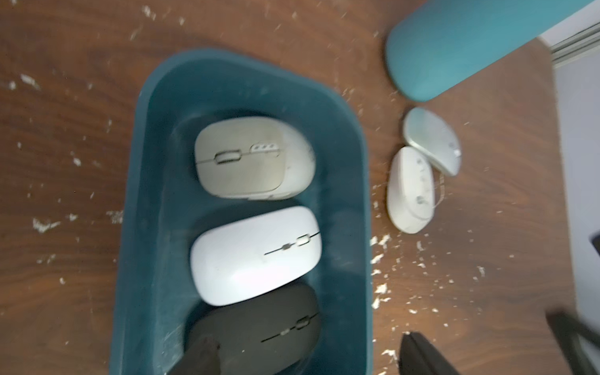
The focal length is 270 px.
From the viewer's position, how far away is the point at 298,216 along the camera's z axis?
0.226 metres

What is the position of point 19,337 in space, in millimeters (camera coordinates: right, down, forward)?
(-165, 83, 158)

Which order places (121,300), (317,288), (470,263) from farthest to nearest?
(470,263)
(317,288)
(121,300)

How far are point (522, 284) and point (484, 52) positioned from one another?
373 mm

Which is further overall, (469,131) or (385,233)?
(469,131)

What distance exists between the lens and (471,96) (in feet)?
1.412

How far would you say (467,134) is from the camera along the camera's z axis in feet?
1.341

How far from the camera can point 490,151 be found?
43.7cm

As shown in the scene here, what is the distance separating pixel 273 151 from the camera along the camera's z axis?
202 mm

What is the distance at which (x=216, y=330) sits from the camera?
0.184 meters

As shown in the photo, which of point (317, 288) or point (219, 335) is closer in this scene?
point (219, 335)

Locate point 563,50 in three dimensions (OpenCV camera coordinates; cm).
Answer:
(63.4, -30.8, 63.7)

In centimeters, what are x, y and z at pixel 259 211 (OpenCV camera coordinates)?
(-3.5, 2.0, 23.2)

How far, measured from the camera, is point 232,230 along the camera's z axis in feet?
0.641

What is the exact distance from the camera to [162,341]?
185 millimetres

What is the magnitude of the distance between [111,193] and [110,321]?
0.081m

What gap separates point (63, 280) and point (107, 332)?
0.042 meters

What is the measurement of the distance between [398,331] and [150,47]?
0.349 metres

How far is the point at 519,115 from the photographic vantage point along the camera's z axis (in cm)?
50.8

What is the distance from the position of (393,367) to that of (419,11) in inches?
14.53

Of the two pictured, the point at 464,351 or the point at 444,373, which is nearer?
the point at 444,373

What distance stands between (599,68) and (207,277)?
881 mm

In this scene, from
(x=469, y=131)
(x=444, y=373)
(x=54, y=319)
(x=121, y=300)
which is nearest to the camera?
(x=444, y=373)
